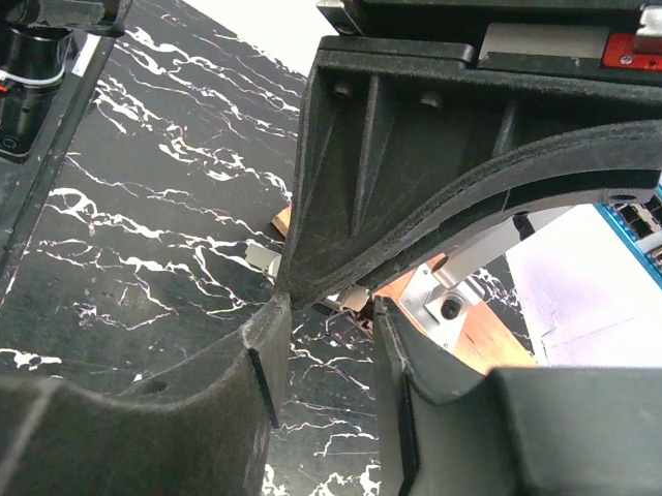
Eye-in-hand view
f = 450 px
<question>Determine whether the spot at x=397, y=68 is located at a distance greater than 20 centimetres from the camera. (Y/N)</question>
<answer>N</answer>
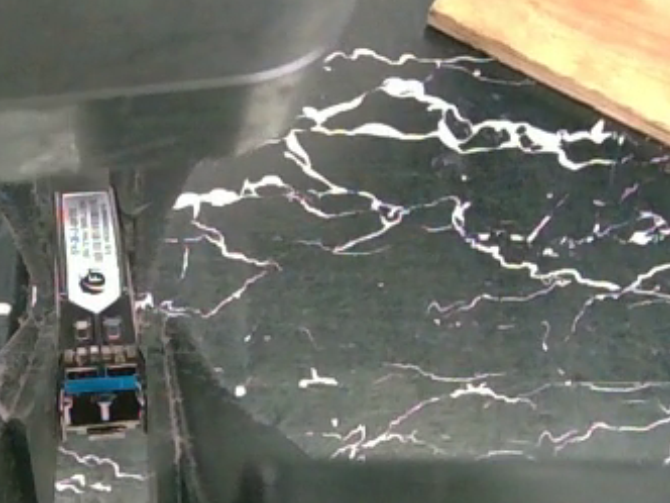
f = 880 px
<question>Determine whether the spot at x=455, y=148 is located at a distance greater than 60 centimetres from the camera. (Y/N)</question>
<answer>N</answer>
